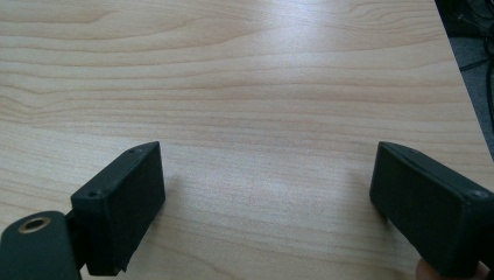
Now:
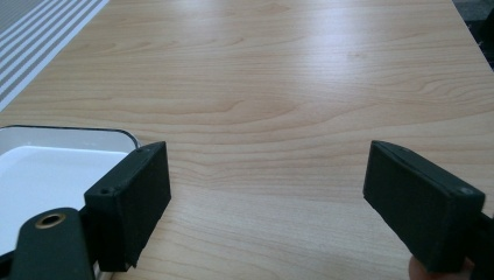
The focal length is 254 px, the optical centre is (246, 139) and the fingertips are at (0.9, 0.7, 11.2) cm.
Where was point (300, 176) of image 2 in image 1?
[170, 112]
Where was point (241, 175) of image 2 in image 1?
[86, 108]
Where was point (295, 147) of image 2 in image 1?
[173, 74]
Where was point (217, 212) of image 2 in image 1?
[35, 160]
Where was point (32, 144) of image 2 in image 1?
out of view
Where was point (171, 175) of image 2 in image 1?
out of view
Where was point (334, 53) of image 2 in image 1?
out of view
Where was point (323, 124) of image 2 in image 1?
[218, 45]
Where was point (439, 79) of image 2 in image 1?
[373, 2]
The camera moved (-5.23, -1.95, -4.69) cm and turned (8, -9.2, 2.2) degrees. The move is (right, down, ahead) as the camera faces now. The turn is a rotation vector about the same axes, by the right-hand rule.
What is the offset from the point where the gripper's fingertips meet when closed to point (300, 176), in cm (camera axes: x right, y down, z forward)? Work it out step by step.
In image 1: (170, 112)
Lens distortion: small
With the camera's turn undone = (170, 112) rotated by (-8, 9.2, -2.2) degrees = (213, 150)
Disparity in x = 213 - 300 = -87 px
Pixels from centre = 213 - 246 = -33 px
Depth = (focal length × move right - pixels from centre × move ahead) / disparity = (254 × (-5.23) - (-33) × (-4.69)) / (-87) = (-1328.42 - 154.77) / (-87) = -1483.19 / (-87) = 17.0 cm
Right of the camera = (x - centre x) × depth / focal length = (300 - 246) × 17.0 / 254 = 3.6 cm
Down from the camera = (y - centre y) × depth / focal length = (176 - 139) × 17.0 / 254 = 2.5 cm
From the fingertips = (right, down, depth) - fingertips = (3.6, 2.5, 17.0) - (0.9, 0.7, 11.2) = (2.7, 1.8, 5.8) cm
Between the fingers? no
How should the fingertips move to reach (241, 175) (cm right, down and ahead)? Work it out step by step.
In image 1: (86, 108)
Lens distortion: small
With the camera's turn undone = (86, 108) rotated by (-8, 9.2, -2.2) degrees = (139, 150)
Disparity in x = 139 - 241 = -102 px
Pixels from centre = 139 - 246 = -107 px
Depth = (focal length × move right - pixels from centre × move ahead) / disparity = (254 × (-5.23) - (-107) × (-4.69)) / (-102) = (-1328.42 - 501.83) / (-102) = -1830.25 / (-102) = 17.9 cm
Right of the camera = (x - centre x) × depth / focal length = (241 - 246) × 17.9 / 254 = -0.4 cm
Down from the camera = (y - centre y) × depth / focal length = (175 - 139) × 17.9 / 254 = 2.5 cm
From the fingertips = (right, down, depth) - fingertips = (-0.4, 2.5, 17.9) - (0.9, 0.7, 11.2) = (-1.3, 1.8, 6.7) cm
Between the fingers? no
